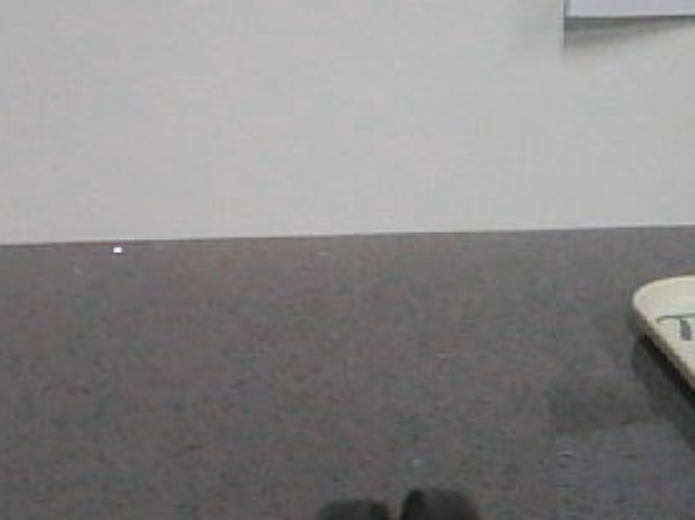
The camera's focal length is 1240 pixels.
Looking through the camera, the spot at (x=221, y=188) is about 68.3cm away.
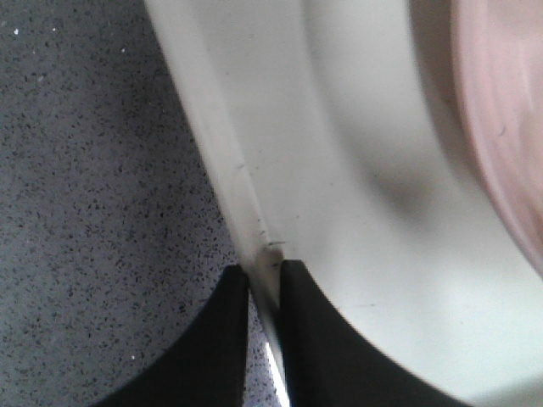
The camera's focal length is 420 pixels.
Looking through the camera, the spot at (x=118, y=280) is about 25.3cm away.
